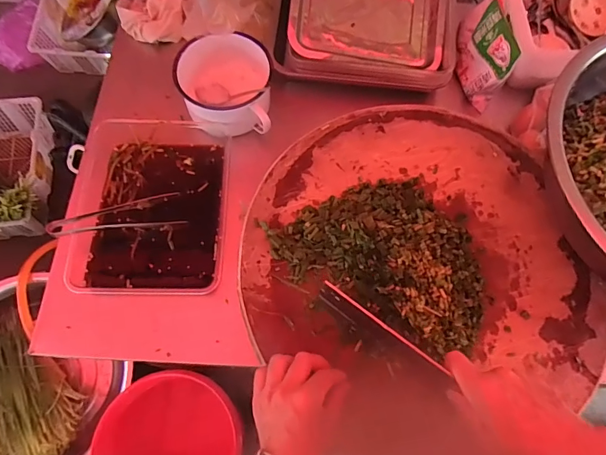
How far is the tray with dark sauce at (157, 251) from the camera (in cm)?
62.6
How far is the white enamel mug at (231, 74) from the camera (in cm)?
68.0
